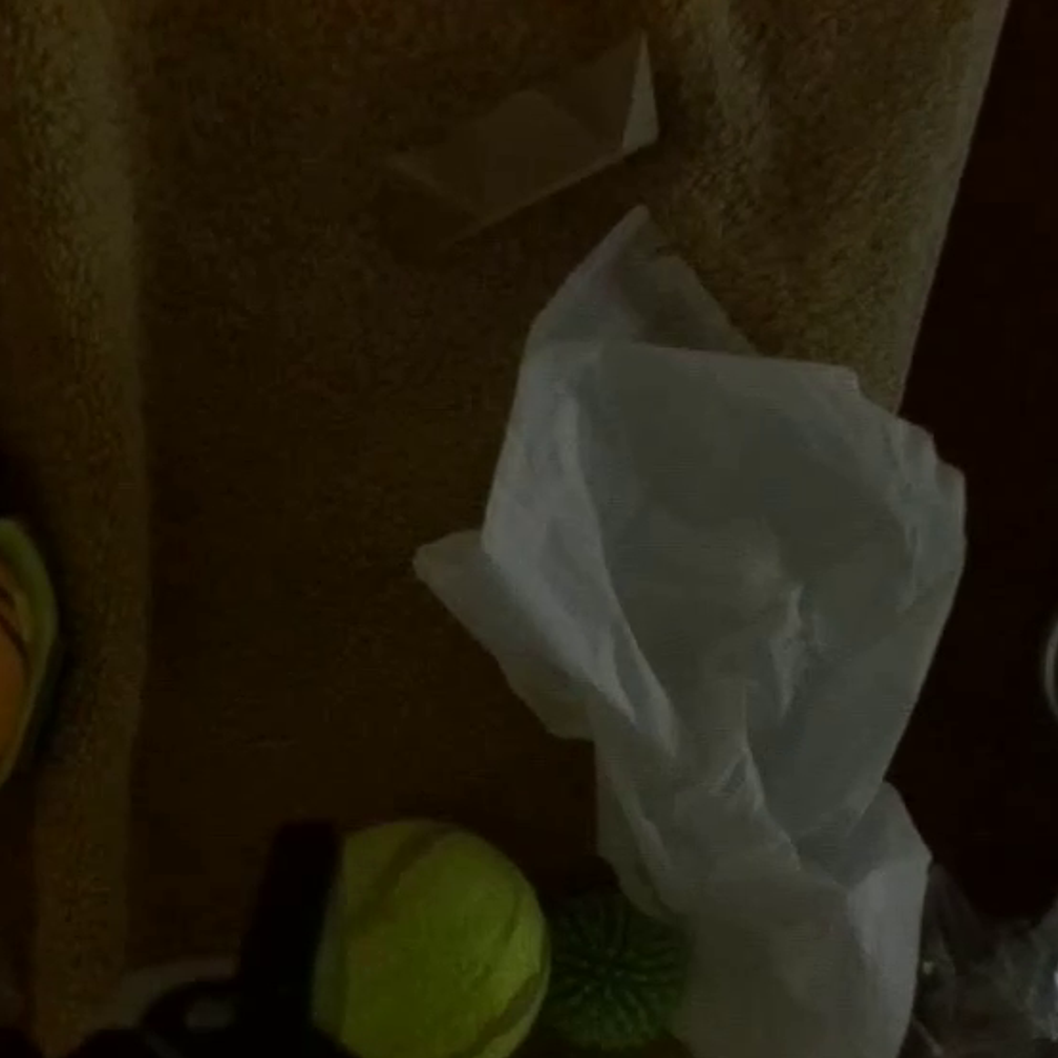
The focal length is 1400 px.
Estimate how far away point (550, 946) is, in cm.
32.0
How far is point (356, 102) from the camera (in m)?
0.31
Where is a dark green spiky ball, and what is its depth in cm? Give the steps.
Pixel: (619, 950)
Opposite edges: (612, 1050), (621, 894)
Span in the image = sqrt((621 - 612)^2 + (1050 - 894)^2) = 156 px
True span: about 3.7 cm
Distance from the camera = focal length * true span / span in the image = 1400 * 3.7 / 156 = 33.2 cm
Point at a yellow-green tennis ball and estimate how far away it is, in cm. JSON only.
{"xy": [432, 940], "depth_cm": 29.9}
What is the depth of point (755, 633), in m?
0.31
